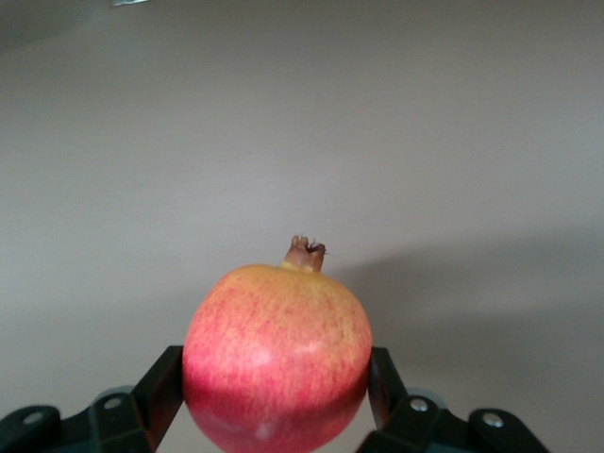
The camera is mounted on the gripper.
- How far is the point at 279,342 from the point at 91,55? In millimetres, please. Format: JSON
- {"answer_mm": 319}
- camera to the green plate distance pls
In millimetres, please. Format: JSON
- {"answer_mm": null}
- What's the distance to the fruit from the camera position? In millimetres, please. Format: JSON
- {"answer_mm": 120}
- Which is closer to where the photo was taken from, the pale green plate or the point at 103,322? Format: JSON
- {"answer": null}
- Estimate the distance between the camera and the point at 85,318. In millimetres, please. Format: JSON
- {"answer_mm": 307}
